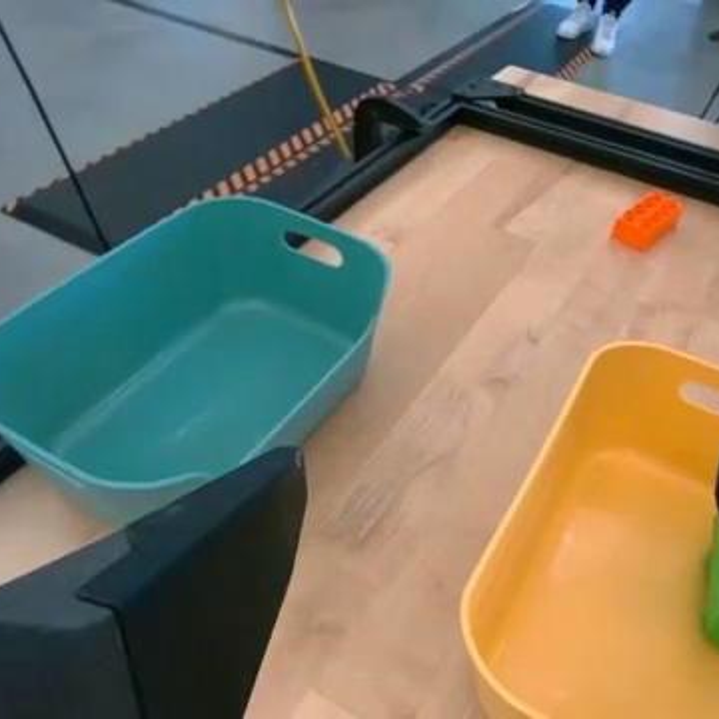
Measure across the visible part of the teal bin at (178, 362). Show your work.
True span ≈ 20.8 cm
Edge pixels: (25, 456), (371, 245)
Apparent span = √((371 - 25)² + (456 - 245)²) = 405 px
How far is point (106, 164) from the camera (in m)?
2.116
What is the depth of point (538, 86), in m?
0.743
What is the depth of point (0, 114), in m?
2.283
